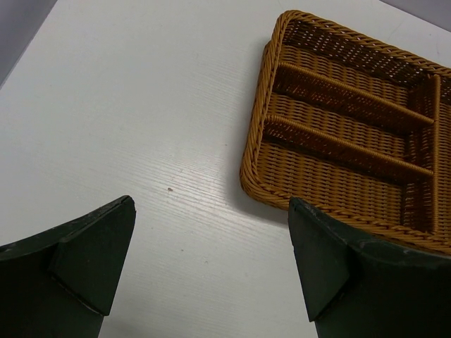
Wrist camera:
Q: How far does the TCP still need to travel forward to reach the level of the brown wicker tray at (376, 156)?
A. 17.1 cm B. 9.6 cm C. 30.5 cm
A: A. 17.1 cm
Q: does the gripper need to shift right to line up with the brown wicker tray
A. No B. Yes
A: B. Yes
